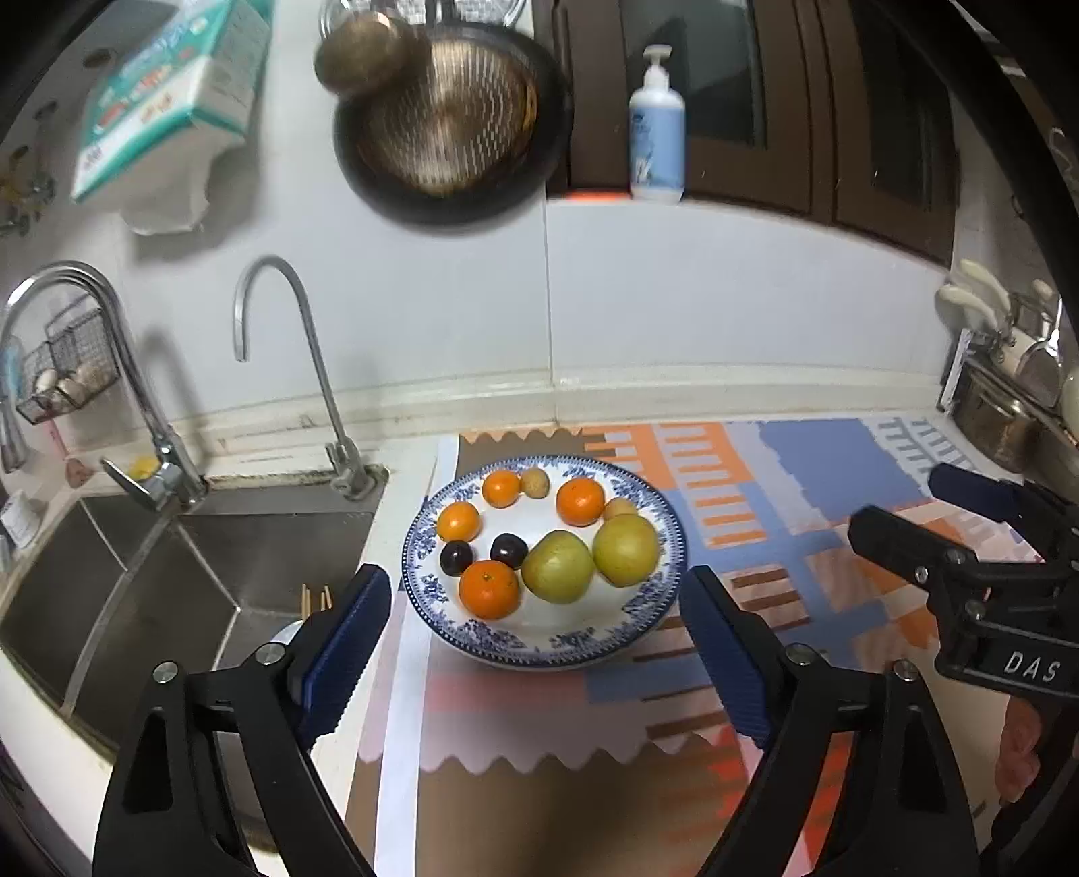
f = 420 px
Scanned at equal distance, which of the blue-and-white plate at [545, 635] or the yellow-green fruit at [627, 543] would fill fewer pixels of a time-of-flight sensor's image?
Answer:
the yellow-green fruit
A tally swapped the sizes of the two items. Which item, the blue-and-white plate at [545, 635] or the orange at [489, 589], did it record as the large one?
Answer:
the orange
